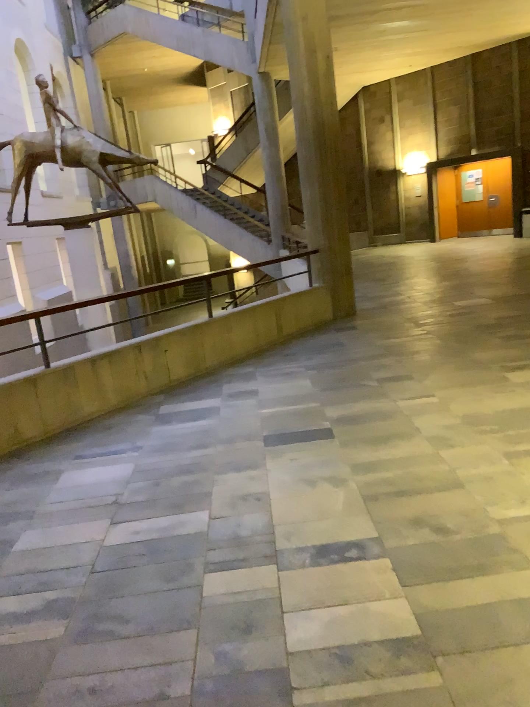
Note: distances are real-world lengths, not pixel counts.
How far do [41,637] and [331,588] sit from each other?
107cm

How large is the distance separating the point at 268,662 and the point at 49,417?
301 cm

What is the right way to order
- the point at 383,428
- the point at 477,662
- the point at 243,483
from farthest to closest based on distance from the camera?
1. the point at 383,428
2. the point at 243,483
3. the point at 477,662

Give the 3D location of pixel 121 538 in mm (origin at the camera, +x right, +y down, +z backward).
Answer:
(-667, 904, -2758)

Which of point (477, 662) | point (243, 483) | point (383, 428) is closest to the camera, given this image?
point (477, 662)

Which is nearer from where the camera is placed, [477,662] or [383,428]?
[477,662]

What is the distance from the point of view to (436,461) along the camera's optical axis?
314cm

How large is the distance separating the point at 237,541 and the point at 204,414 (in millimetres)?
1859

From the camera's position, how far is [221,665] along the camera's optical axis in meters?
1.90

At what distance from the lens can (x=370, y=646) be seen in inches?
74.5

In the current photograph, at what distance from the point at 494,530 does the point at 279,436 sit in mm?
1599

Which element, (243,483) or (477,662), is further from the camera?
(243,483)

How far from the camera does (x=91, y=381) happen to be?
468cm

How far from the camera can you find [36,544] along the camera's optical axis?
2.81 m

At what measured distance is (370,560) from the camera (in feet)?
7.70

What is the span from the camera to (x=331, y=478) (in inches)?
122

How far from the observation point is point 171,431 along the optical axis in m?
4.14

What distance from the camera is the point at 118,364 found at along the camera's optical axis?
4.88 m

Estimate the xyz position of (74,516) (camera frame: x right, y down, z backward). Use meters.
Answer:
(-0.97, 0.88, -3.03)

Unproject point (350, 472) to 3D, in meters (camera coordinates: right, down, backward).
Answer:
(0.46, 0.68, -3.14)

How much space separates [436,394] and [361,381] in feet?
2.32

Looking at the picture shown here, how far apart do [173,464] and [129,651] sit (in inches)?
61.6
